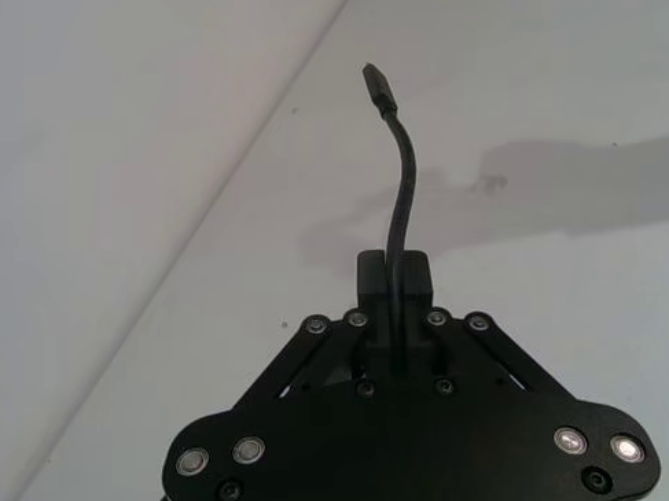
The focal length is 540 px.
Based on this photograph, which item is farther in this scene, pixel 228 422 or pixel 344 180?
pixel 344 180

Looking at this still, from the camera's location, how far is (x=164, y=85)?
0.48 meters

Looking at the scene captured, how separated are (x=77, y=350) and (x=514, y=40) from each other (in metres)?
0.46

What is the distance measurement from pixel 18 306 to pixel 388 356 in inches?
13.64

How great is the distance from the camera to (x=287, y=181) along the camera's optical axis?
510mm

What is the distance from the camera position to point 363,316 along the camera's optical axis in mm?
149

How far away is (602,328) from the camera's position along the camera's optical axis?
27.9cm

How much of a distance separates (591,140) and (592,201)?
0.194ft

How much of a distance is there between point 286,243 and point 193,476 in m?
0.36

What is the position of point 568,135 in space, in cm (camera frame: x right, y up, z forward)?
(17.3, 8.5, 38.4)

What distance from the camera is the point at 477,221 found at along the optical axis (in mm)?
370

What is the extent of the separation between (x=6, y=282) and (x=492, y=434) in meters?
0.38

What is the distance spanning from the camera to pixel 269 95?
0.60 meters

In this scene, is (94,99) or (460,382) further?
(94,99)

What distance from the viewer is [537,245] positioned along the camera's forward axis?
33.4 centimetres

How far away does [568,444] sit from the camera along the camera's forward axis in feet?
0.33

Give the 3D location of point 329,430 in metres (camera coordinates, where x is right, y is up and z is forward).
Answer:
(-0.001, -0.035, 0.105)

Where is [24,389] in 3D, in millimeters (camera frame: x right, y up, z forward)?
(-220, -98, 403)

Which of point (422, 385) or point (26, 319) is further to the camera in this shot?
point (26, 319)

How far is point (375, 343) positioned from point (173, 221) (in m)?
0.40

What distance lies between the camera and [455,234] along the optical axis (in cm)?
37.1
